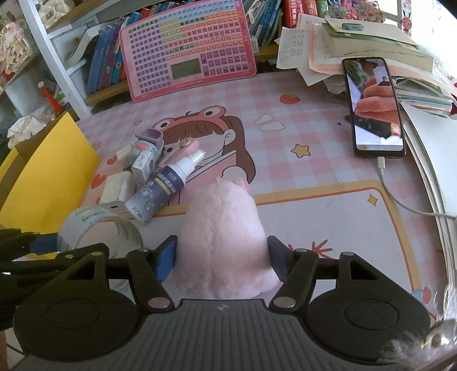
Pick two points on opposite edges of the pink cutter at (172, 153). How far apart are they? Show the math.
Actual span ≈ 6.1 cm
Endpoints: (159, 162), (197, 140)
Span in pixels = √((197 − 159)² + (162 − 140)²) = 44 px
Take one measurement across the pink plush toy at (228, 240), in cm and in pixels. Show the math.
Actual span ≈ 5.6 cm
Endpoints: (176, 255), (264, 231)
Span in pixels = √((264 − 176)² + (255 − 231)²) = 91 px
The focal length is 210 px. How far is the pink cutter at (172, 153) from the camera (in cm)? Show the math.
Depth = focal length × actual span / span in pixels = 210 × 6.1 / 44 = 29.1 cm
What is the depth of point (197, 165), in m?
0.285
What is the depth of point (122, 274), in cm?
8.2
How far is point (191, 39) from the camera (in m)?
0.397
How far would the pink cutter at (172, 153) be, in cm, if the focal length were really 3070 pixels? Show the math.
Depth = focal length × actual span / span in pixels = 3070 × 6.1 / 44 = 425.6 cm
